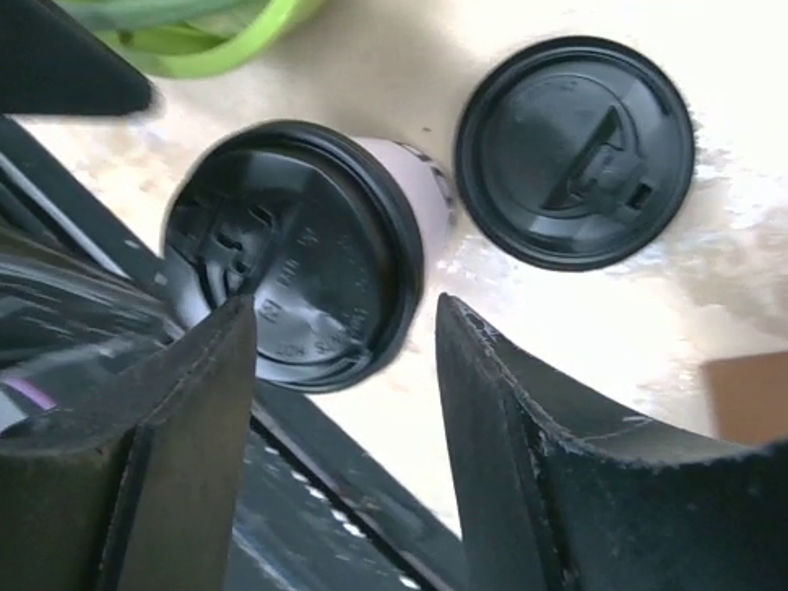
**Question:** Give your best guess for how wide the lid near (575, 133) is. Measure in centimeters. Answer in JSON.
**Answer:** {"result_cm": 9.2}

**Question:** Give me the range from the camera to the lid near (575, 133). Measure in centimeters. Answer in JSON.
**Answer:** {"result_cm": 25.9}

